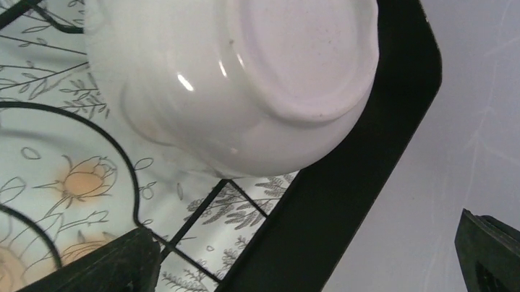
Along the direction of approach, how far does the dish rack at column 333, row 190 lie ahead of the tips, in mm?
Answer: 45mm
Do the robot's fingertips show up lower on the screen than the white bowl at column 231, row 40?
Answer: yes
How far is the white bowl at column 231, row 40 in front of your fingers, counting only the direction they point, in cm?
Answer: 1.0cm
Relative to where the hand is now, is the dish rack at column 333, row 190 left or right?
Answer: right
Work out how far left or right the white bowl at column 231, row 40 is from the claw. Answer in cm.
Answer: left 2.0cm
